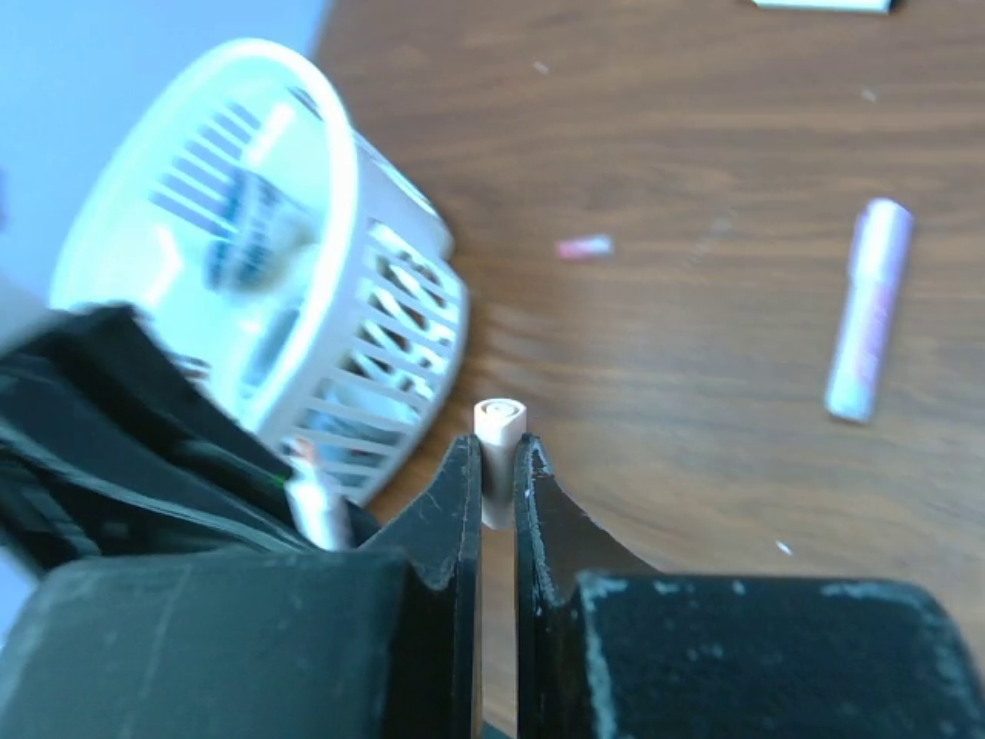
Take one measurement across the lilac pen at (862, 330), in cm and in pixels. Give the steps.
Actual size ~ 12.0 cm
Endpoints: (845, 419), (889, 198)
Size in pixels = sqrt((889 - 845)**2 + (419 - 198)**2) = 225 px
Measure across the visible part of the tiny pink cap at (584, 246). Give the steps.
Actual size ~ 4.3 cm
Endpoints: (556, 250), (612, 244)
Size in pixels = sqrt((612 - 556)**2 + (250 - 244)**2) = 56 px
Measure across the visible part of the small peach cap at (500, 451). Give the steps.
Actual size ~ 3.0 cm
Endpoints: (500, 397), (500, 528)
Size in pixels = 528 - 397 = 131 px
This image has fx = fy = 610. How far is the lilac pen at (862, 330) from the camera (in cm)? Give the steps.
Depth = focal length * actual size / size in pixels = 610 * 12.0 / 225 = 32.5 cm
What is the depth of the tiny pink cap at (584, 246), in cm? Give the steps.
Depth = focal length * actual size / size in pixels = 610 * 4.3 / 56 = 46.8 cm
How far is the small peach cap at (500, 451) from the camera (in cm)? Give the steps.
Depth = focal length * actual size / size in pixels = 610 * 3.0 / 131 = 14.0 cm
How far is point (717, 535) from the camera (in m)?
0.338
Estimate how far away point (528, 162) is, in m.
0.498
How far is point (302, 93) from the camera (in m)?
0.502
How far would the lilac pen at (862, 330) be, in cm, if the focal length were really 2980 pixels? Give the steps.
Depth = focal length * actual size / size in pixels = 2980 * 12.0 / 225 = 158.9 cm
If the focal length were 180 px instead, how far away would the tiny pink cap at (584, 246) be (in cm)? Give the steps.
Depth = focal length * actual size / size in pixels = 180 * 4.3 / 56 = 13.8 cm
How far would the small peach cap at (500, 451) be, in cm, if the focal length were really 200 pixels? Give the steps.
Depth = focal length * actual size / size in pixels = 200 * 3.0 / 131 = 4.6 cm
